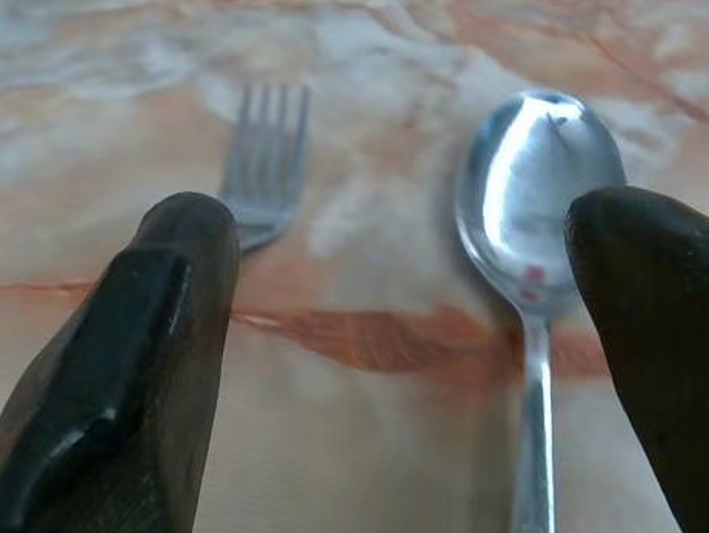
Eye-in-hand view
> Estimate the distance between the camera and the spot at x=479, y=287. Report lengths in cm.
15 cm.
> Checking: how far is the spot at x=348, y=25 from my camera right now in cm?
23 cm.
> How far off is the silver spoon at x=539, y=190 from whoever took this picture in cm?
15 cm.
